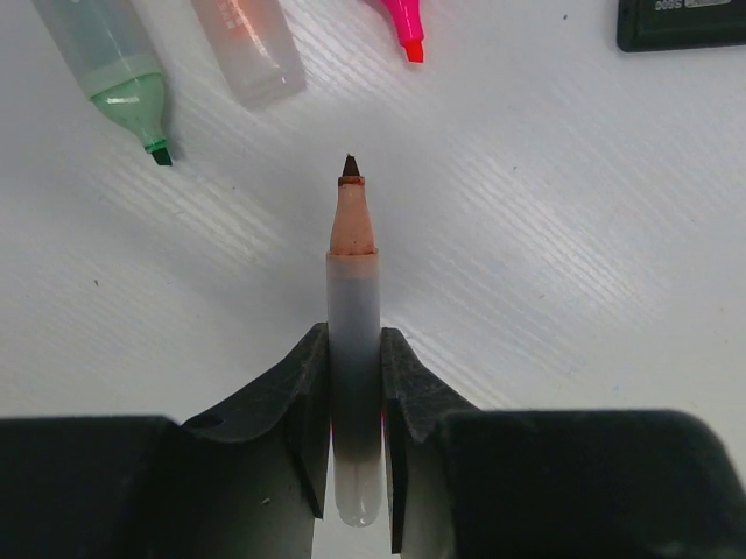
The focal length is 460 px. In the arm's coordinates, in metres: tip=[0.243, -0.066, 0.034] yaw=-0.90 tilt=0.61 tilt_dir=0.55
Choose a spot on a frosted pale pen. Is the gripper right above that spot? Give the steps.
Frosted pale pen: pixel (353, 294)
Where the gripper would land: (358, 335)
Gap right in the image: about -0.002 m
Gap up in the image: about 0.022 m
Image right, in the arm's axes = (cos(yaw), sin(yaw)) = (cos(-0.90), sin(-0.90)) = (0.622, -0.783)
Image up, in the arm's axes = (-sin(yaw), cos(yaw)) = (0.783, 0.622)
Move = gap right * image right + gap up * image up = -0.002 * (0.622, -0.783) + 0.022 * (0.783, 0.622) = (0.016, 0.015) m
Target = tip + move = (0.243, -0.066) + (0.016, 0.015) = (0.259, -0.051) m
Distance to move = sqrt(0.016^2 + 0.015^2) = 0.022 m
Lined up (within 0.02 m)? 0.022 >= 0.02, so no
